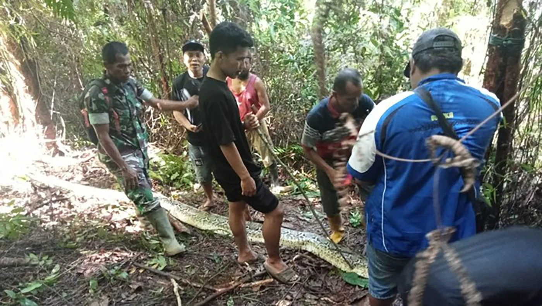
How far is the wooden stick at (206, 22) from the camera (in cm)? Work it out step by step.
Edges: (200, 11), (210, 33)
Actual size: about 28.7 cm
Apparent size = sqrt((210 - 200)^2 + (33 - 11)^2) = 24 px
Focal length: about 370 px
Distance = focal length * actual size / apparent size = 370 * 28.7 / 24 = 442.5 cm
